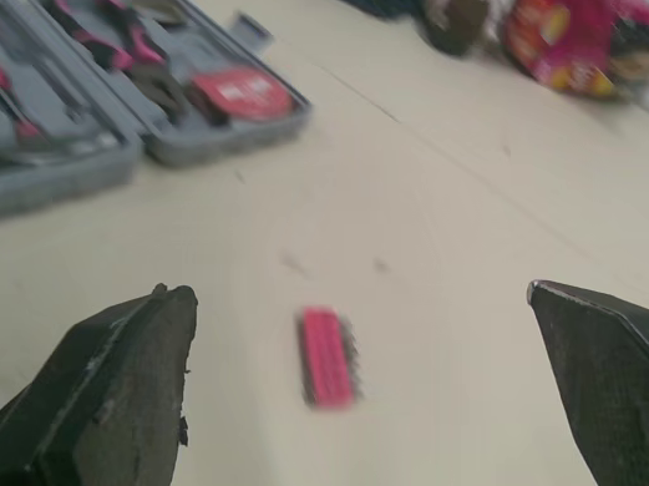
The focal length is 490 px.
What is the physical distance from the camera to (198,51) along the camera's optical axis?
0.383 metres

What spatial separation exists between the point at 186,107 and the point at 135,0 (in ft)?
0.510

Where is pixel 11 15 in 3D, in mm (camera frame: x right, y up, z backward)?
(-208, 151, -330)

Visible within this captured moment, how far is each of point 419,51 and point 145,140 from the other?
0.389 meters

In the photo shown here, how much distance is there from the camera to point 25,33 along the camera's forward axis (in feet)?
1.060

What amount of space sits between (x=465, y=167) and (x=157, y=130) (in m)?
0.242

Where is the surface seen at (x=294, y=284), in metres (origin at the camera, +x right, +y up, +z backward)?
(-0.016, -0.022, -0.258)

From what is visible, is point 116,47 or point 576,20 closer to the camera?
point 116,47

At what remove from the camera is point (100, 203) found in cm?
25.9

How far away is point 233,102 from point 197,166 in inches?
2.21

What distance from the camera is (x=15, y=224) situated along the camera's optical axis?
0.235 metres

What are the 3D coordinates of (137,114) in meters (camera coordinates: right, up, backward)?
(-0.110, 0.076, -0.292)

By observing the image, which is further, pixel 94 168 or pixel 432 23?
pixel 432 23

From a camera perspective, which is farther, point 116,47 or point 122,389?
point 116,47

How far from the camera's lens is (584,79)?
1.948 ft

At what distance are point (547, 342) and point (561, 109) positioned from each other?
561 mm

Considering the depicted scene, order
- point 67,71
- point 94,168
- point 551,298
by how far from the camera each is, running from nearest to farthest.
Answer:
1. point 551,298
2. point 94,168
3. point 67,71

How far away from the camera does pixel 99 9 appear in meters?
0.383

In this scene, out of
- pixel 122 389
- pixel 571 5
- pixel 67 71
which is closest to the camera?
pixel 122 389

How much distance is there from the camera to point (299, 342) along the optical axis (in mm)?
234

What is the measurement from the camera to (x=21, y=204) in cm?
23.6

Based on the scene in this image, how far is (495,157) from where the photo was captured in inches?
17.01

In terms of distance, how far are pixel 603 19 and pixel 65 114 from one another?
562mm
